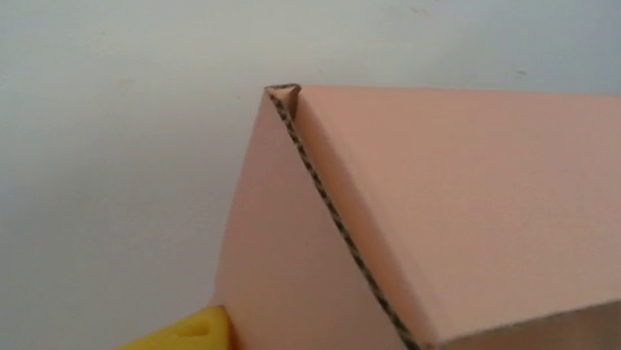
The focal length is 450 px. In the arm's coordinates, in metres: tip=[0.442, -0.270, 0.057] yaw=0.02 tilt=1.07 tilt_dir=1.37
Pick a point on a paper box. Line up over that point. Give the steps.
Paper box: pixel (411, 224)
Going straight down, the gripper lands at: (272, 330)
Offset right in the image ≈ 0.000 m
Offset up in the image ≈ 0.004 m
Image right, in the arm's axes = (cos(yaw), sin(yaw)) = (cos(0.02), sin(0.02)) = (1.000, 0.020)
Image up, in the arm's axes = (-sin(yaw), cos(yaw)) = (-0.020, 1.000)
Move = offset right × image right + offset up × image up = 0.000 × (1.000, 0.020) + 0.004 × (-0.020, 1.000) = (0.000, 0.004) m
Goal = tip + move = (0.442, -0.270) + (0.000, 0.004) = (0.442, -0.266) m
Length of the move = √(0.000² + 0.004²) = 0.004 m
Lined up already (within 0.02 m)? 0.004 < 0.02, so yes
